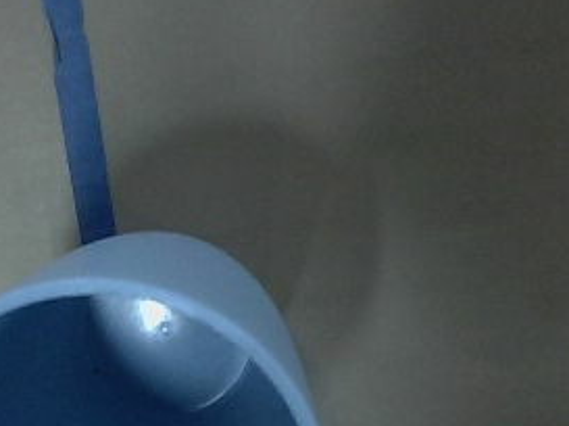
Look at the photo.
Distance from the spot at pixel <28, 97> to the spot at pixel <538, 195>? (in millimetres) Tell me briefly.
Best guess: 134 mm.
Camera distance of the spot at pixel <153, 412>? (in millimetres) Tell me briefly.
Close to 258 mm.
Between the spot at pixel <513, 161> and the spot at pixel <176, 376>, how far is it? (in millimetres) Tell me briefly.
Approximately 105 mm.
